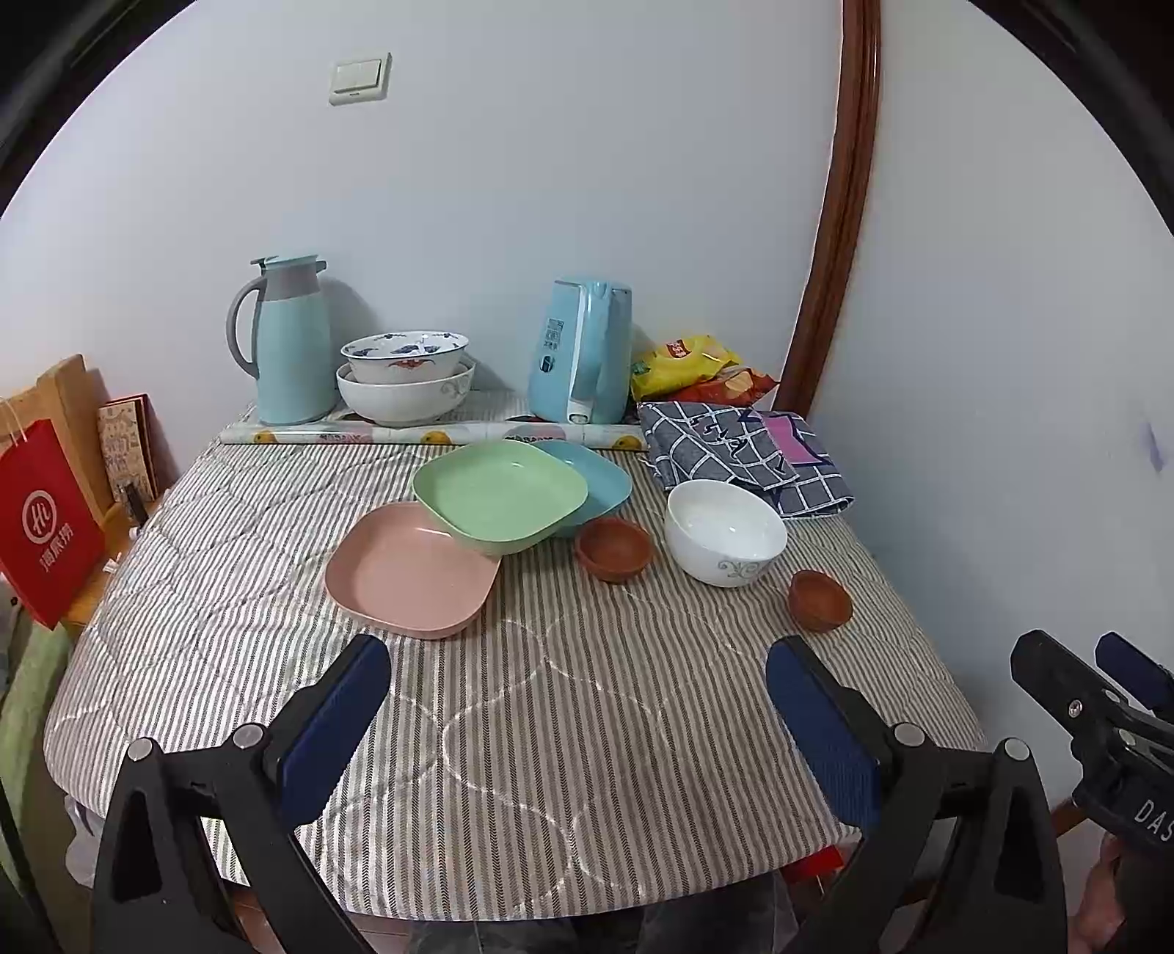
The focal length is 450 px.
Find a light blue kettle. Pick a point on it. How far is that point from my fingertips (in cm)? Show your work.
Where the fingertips would meet: at (579, 628), depth ≈ 13.1 cm
Light blue kettle: at (585, 346), depth ≈ 49.7 cm
Ahead = object depth - fingertip depth = 49.7 - 13.1 = 36.6 cm
Right of the fingertips ≈ 0.6 cm
Down from the fingertips ≈ -22.5 cm
Total distance = √(ahead² + right² + down²) = √(36.6² + 0.6² + (-22.5)²) = 43.0 cm
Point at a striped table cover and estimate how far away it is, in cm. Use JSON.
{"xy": [585, 753], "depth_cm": 27.0}
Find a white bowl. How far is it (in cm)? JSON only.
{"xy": [723, 534], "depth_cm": 44.7}
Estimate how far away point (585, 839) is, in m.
0.221
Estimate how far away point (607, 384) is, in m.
0.585
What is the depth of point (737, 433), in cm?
56.9
